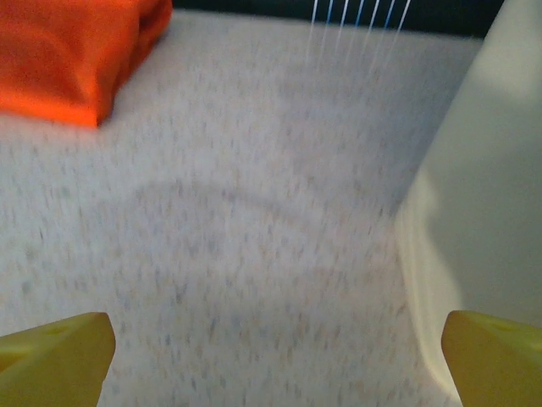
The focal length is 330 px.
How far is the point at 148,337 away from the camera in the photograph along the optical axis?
14.9 centimetres

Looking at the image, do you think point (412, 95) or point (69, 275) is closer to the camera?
point (69, 275)

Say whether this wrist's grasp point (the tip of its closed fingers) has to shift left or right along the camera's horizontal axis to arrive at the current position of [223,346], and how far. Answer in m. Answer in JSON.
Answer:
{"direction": "left", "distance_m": 0.023}

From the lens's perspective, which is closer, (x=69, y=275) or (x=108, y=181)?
(x=69, y=275)

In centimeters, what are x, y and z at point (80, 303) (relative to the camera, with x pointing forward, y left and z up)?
(15.6, 9.1, -4.6)

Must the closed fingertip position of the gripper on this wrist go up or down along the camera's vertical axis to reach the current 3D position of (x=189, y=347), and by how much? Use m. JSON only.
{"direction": "down", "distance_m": 0.028}

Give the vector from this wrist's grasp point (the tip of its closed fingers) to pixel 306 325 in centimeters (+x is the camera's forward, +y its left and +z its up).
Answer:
(6.6, -1.5, -2.2)

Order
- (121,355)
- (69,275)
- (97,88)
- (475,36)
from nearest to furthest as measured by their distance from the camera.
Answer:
(121,355) → (69,275) → (97,88) → (475,36)

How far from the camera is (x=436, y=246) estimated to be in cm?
15.8

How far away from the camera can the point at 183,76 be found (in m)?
0.291

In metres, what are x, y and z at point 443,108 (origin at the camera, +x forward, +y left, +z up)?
(0.293, -0.152, 0.088)

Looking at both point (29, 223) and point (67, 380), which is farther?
point (29, 223)

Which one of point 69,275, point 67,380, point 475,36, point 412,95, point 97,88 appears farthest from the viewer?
point 475,36

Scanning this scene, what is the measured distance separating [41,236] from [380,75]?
12.06 inches

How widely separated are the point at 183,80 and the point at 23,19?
0.141 meters

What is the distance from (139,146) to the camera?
229 millimetres

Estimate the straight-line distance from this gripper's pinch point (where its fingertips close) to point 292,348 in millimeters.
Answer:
66

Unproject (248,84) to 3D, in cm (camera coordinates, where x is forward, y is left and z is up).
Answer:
(29.0, 2.1, 10.7)

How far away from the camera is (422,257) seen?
0.556ft

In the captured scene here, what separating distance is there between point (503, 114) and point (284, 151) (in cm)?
14.1

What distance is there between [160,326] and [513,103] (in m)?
0.168

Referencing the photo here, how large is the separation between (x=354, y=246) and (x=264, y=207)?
0.190 ft

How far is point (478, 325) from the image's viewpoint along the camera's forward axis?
0.079 meters

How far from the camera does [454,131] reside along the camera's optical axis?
14.7 centimetres

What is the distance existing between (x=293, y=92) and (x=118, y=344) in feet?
0.757

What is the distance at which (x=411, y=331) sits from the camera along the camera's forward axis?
0.161m

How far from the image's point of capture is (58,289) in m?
0.160
